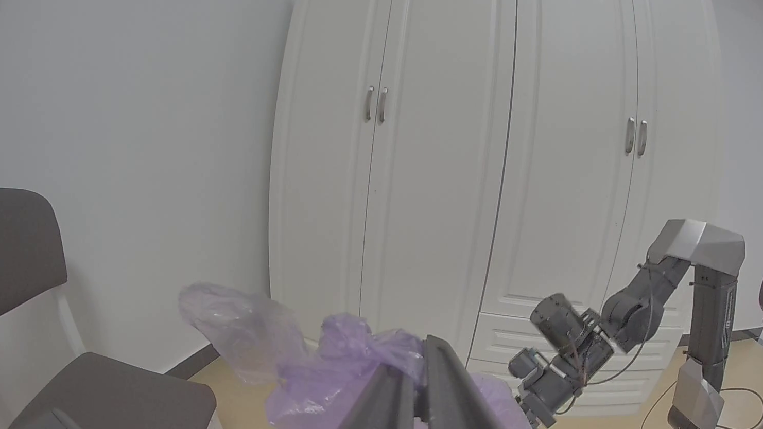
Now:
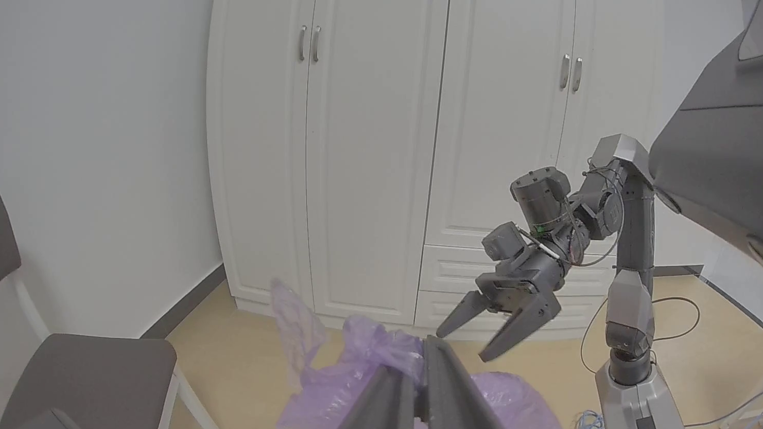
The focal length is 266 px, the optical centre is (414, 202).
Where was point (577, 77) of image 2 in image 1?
[642, 141]
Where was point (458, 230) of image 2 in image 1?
[516, 299]
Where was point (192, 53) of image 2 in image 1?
[260, 102]
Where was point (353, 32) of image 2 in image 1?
[419, 95]
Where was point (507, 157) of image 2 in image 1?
[571, 226]
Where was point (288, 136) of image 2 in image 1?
[350, 193]
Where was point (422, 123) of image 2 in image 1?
[486, 189]
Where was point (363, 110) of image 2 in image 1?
[426, 174]
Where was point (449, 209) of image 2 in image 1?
[509, 278]
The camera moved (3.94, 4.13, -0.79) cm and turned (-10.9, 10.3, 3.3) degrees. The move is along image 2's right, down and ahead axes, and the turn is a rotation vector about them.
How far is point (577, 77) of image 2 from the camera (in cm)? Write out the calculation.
In image 1: (642, 141)
Lens distortion: too large to triangulate
Depth ≈ 70.6 cm
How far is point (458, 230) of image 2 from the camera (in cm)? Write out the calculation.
In image 1: (516, 299)
Lens distortion: too large to triangulate
Depth ≈ 86.2 cm
